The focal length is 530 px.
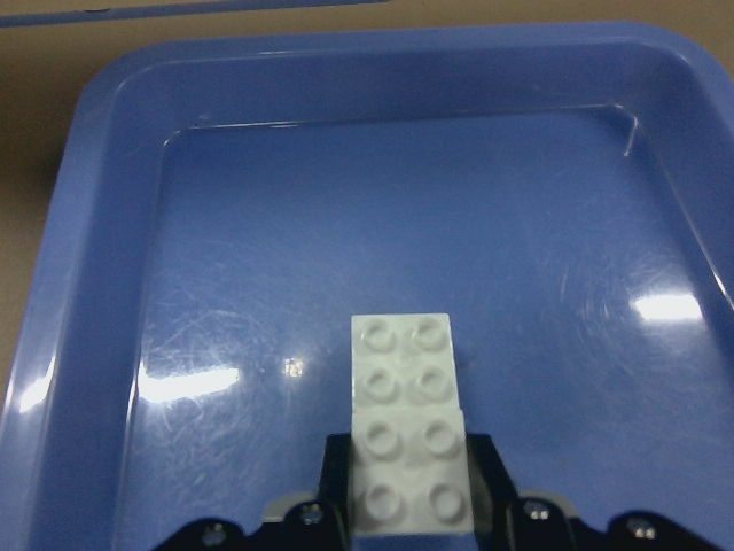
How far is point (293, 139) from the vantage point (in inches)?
9.39

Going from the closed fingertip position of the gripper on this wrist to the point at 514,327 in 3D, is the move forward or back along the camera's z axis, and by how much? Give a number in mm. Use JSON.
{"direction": "forward", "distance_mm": 33}

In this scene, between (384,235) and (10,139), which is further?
(10,139)

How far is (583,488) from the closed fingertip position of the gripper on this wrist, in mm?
56

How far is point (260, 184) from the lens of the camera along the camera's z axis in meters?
0.225

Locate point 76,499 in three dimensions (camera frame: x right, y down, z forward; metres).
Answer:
(-0.083, 0.064, 0.151)

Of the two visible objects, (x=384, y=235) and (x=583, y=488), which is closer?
(x=583, y=488)

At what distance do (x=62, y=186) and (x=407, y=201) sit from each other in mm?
129

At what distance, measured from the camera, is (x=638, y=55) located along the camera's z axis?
0.235m

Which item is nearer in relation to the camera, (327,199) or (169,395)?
(169,395)

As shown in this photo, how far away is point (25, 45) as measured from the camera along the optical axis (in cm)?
27.1

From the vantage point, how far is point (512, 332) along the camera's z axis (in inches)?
7.58

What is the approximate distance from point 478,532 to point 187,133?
0.648 ft

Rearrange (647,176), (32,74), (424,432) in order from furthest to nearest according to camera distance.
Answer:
(32,74) → (647,176) → (424,432)

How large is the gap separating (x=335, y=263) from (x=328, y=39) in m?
0.099

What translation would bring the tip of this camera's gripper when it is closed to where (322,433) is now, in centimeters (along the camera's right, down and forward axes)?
(-2.7, -0.7, 1.3)

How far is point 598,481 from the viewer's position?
0.548ft

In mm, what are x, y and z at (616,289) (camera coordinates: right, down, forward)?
(94, 5, 202)

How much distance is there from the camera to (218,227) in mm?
214

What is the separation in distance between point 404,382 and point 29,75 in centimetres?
24.1

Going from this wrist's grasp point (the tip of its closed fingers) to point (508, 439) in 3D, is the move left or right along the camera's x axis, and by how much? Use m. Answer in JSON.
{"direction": "right", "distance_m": 0.033}

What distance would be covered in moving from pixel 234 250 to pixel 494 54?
0.457 ft

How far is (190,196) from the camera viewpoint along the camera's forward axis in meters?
0.221

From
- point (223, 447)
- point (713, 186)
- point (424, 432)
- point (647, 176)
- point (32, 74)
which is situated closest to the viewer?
point (424, 432)

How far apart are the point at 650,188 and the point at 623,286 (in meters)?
0.053

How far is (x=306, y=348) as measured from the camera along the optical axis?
18.8 centimetres

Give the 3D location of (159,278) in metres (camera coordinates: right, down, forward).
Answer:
(-0.079, 0.001, 0.201)
